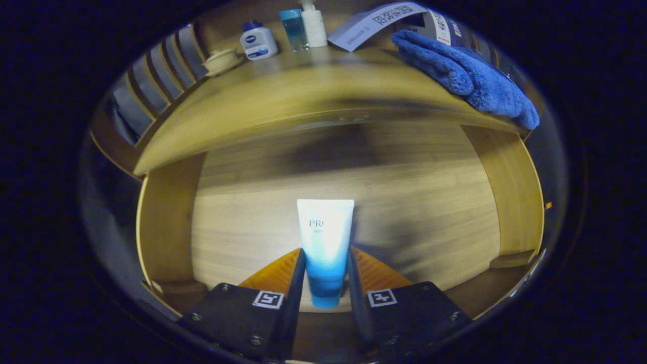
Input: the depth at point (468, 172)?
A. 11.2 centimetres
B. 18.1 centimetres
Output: B
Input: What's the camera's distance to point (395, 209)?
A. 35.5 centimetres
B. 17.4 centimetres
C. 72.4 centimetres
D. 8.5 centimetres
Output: B
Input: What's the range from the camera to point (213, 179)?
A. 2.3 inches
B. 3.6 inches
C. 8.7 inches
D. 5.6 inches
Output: C
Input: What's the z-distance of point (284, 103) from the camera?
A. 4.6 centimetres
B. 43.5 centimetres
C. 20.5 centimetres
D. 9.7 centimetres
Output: D
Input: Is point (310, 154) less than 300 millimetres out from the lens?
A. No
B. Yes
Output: B
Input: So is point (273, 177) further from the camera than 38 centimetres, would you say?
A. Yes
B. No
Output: B
